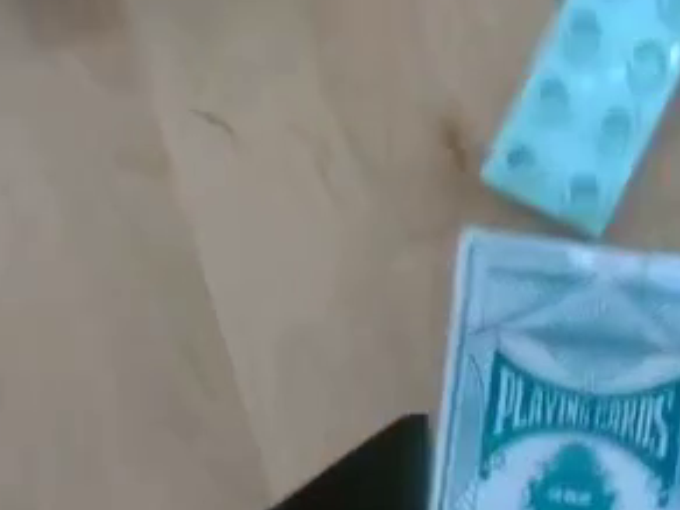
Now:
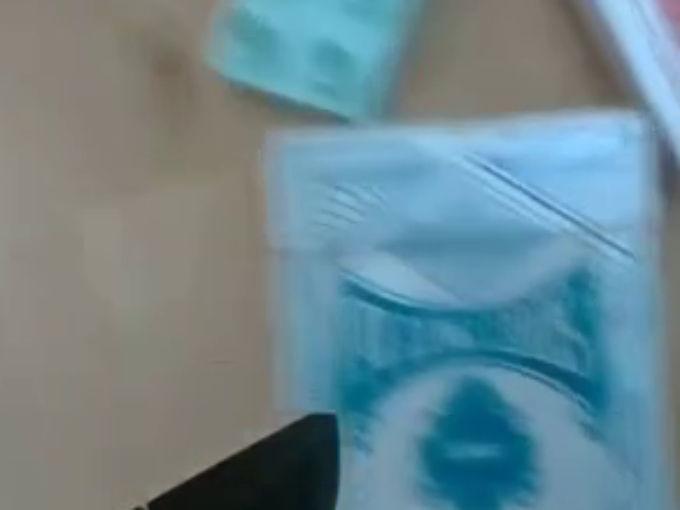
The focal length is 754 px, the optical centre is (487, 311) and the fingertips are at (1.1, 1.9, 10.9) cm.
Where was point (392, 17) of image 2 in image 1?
[635, 156]
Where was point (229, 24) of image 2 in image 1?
[503, 150]
